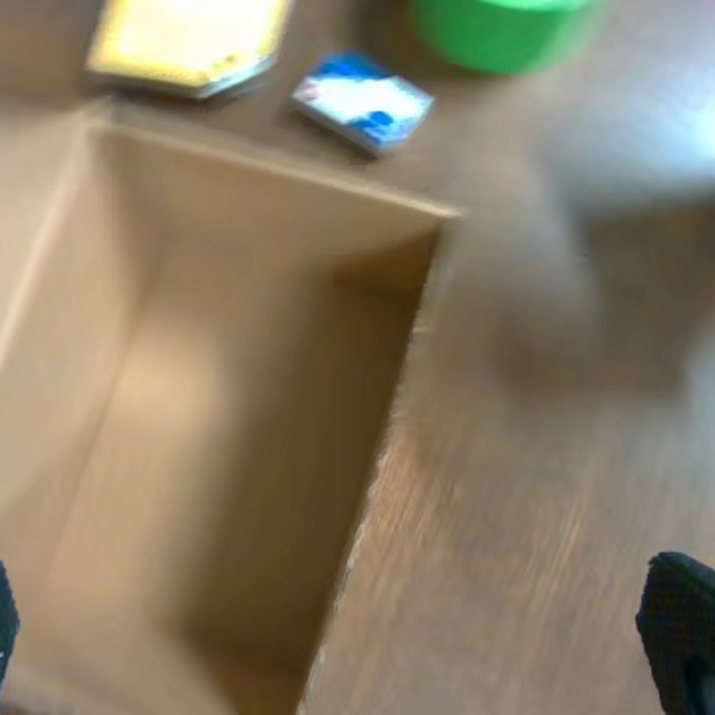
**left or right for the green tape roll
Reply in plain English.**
Right, I think.

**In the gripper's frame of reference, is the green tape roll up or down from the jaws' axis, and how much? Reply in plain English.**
7.6 cm up.

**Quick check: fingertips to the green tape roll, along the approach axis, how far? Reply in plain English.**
That'd be 28.2 cm.

